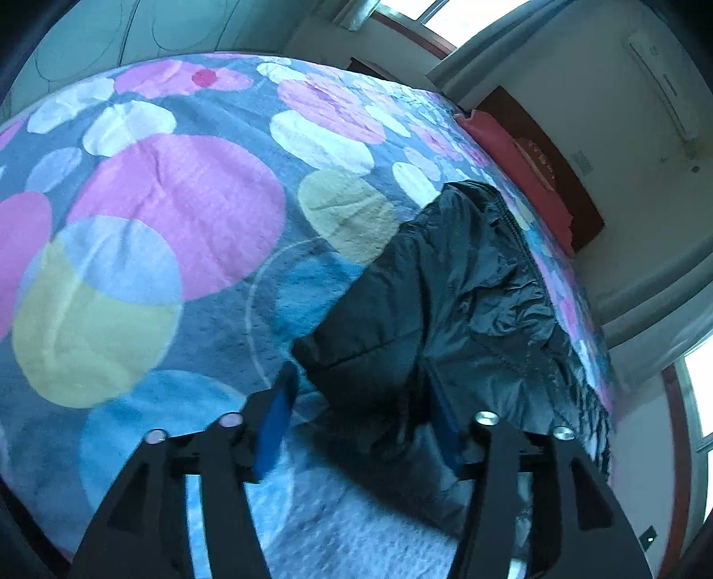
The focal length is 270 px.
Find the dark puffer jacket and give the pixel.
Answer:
[450, 312]

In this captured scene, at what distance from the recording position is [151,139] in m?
0.136

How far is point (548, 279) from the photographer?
0.588 m

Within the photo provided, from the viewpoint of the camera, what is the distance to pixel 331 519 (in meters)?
0.104

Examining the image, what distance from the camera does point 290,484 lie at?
0.344ft

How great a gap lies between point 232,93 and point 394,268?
0.275 m

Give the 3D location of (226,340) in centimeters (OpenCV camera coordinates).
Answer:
(-6.5, 2.0, 12.1)

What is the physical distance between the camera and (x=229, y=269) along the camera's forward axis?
0.454ft

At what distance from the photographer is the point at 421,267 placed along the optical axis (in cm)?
14.5

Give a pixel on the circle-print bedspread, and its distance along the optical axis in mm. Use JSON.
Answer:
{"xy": [169, 209], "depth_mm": 128}

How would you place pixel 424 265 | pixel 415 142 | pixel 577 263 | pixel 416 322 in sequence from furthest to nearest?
pixel 577 263 > pixel 415 142 > pixel 424 265 > pixel 416 322

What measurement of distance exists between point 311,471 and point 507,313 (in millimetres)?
195

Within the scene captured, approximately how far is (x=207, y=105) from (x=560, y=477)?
33.6 cm

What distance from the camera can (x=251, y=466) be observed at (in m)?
0.058

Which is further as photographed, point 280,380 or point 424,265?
point 424,265

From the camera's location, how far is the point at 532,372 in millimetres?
174

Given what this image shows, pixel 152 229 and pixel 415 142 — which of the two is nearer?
pixel 152 229

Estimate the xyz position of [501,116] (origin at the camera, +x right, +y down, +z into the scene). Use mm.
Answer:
(877, -1130, 1253)
